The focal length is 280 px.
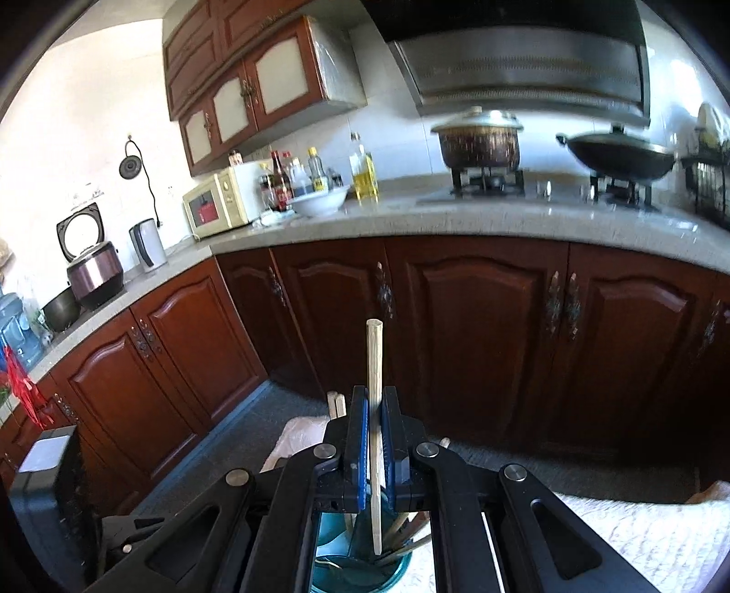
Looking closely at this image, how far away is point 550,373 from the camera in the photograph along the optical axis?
0.568 meters

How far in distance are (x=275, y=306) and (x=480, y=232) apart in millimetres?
748

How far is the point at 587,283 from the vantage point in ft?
1.396

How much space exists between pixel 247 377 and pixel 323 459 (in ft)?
4.409

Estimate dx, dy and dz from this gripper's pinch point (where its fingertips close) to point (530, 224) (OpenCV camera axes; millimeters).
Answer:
(291, -217, 293)

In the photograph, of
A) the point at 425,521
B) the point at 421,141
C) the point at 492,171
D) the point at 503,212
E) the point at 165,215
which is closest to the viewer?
the point at 425,521

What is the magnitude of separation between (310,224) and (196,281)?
0.616 m

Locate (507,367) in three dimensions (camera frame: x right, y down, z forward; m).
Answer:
(0.348, 0.107, 0.634)

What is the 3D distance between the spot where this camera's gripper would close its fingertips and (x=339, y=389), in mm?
973

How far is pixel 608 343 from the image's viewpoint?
1.467 feet

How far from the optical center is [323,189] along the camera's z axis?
104.6 cm

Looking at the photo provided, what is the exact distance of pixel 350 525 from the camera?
23.6 cm

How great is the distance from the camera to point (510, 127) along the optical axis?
1.613ft

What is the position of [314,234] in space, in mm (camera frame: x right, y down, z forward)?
(-138, -233, 695)

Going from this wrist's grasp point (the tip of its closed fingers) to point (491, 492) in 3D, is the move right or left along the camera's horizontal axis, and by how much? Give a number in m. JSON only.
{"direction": "right", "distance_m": 0.036}

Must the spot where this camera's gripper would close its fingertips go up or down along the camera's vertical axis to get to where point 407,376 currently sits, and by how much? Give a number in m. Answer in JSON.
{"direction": "down", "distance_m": 0.118}

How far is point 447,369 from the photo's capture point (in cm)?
73.9

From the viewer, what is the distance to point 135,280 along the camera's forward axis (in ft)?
2.894

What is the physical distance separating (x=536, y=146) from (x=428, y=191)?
1.548ft

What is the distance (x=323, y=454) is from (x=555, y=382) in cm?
69.0

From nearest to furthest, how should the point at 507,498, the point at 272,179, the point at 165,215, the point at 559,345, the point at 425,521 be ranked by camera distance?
the point at 507,498 < the point at 425,521 < the point at 559,345 < the point at 272,179 < the point at 165,215

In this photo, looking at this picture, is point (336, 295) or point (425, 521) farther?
point (336, 295)

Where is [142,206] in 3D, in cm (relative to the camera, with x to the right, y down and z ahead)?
(-121.8, -63.8, 105.2)

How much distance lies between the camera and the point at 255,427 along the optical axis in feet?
3.857

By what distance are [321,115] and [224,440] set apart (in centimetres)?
151.9

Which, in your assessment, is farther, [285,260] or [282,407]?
[282,407]

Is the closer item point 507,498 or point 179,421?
point 507,498
